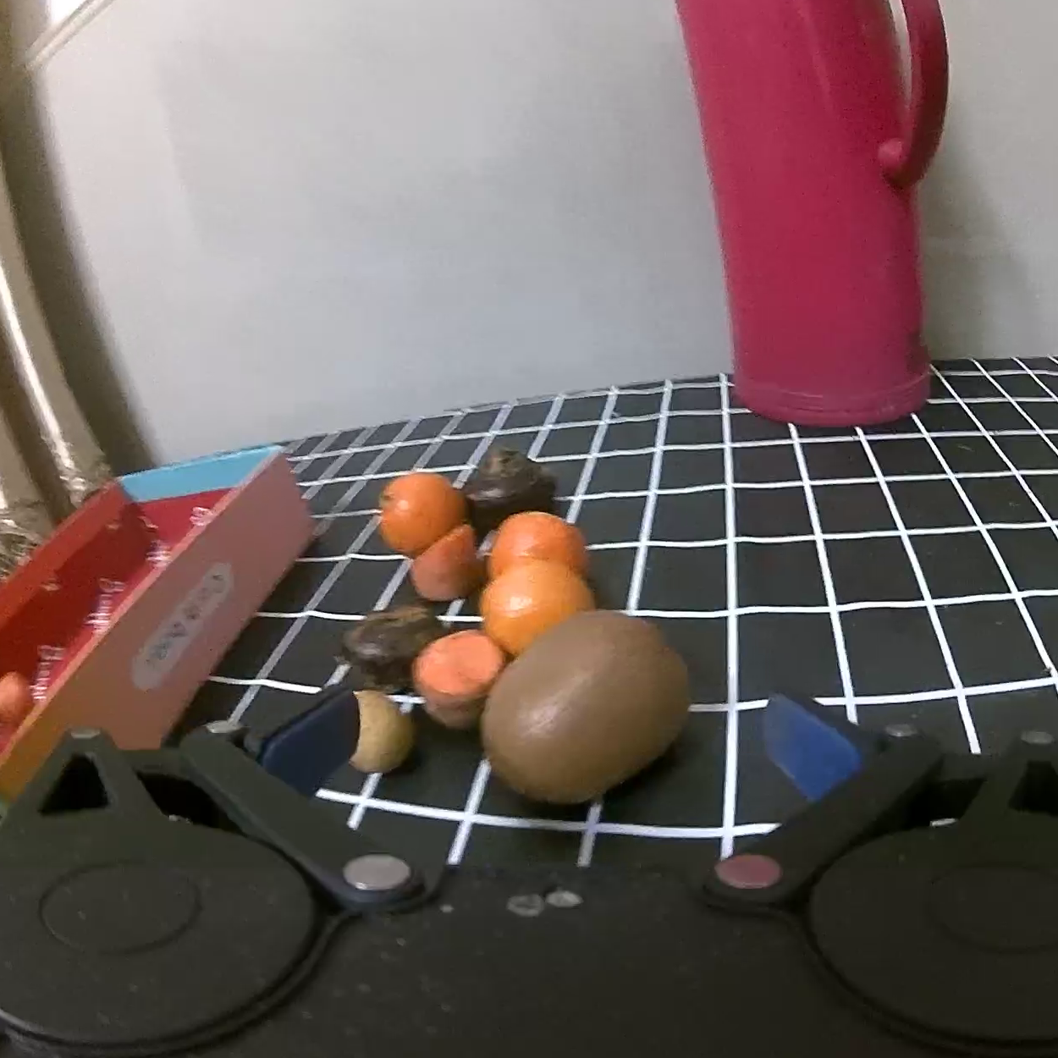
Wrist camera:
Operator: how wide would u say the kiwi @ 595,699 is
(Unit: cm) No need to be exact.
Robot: 6 centimeters.
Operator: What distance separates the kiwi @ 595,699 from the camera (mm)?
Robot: 157 millimeters.
